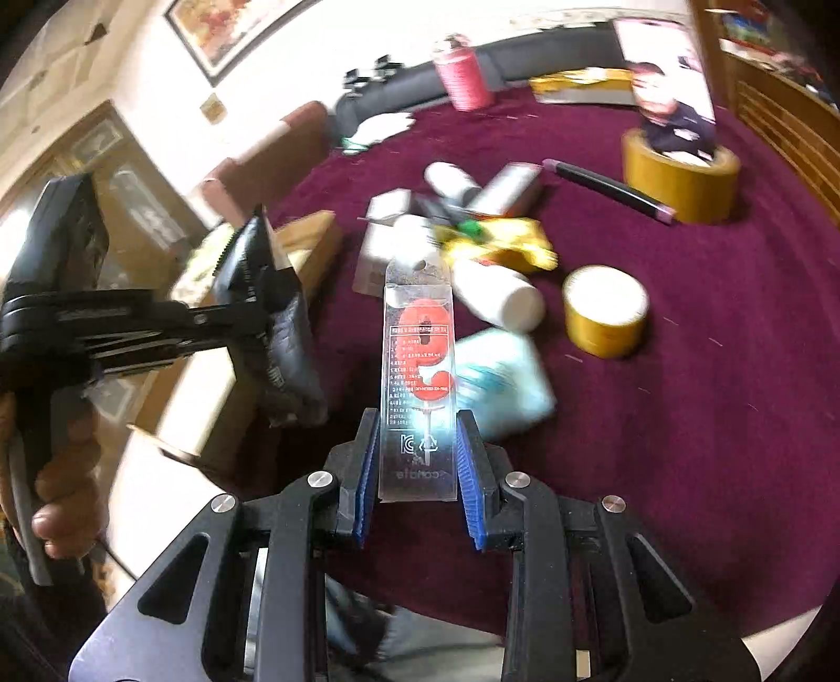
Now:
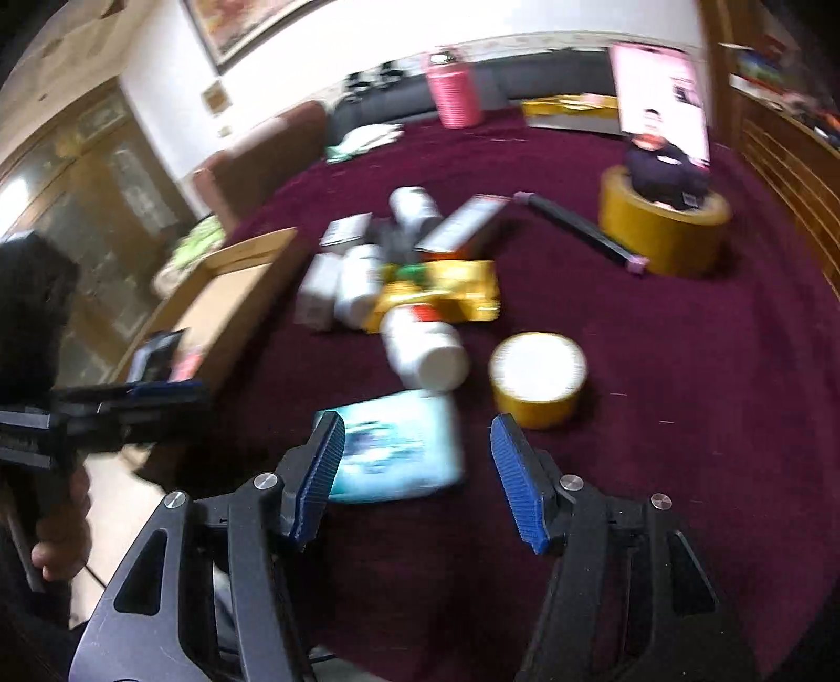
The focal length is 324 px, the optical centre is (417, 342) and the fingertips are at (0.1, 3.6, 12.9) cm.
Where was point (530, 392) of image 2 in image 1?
[606, 317]
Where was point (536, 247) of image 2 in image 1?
[573, 206]
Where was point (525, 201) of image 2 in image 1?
[553, 168]
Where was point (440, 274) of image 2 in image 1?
[497, 231]
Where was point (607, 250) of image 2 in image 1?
[637, 203]
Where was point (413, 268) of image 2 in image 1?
[471, 227]
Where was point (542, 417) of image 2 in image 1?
[617, 341]
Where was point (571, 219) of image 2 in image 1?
[599, 179]
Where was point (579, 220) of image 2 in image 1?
[607, 180]
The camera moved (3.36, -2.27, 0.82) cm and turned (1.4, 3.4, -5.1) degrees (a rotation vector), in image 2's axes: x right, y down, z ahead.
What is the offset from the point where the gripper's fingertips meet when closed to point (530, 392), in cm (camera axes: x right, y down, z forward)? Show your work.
Same point in image 1: (606, 317)
Lens distortion: too large to triangulate
Depth ~ 13.1 cm
Right of the camera ~ 4.8 cm
Down from the camera ~ 2.1 cm
From the fingertips = (right, down, depth) - fingertips = (4.8, 2.1, 13.1) - (0.1, 3.6, 12.9) = (4.7, -1.5, 0.2) cm
Between the fingers? maybe
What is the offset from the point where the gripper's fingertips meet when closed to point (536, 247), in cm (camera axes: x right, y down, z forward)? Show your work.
Same point in image 1: (573, 206)
Lens distortion: too large to triangulate
Depth ~ 23.8 cm
Right of the camera ~ 9.5 cm
Down from the camera ~ -7.5 cm
From the fingertips = (right, down, depth) - fingertips = (9.5, -7.5, 23.8) - (0.1, 3.6, 12.9) = (9.4, -11.1, 10.9) cm
Between the fingers? no
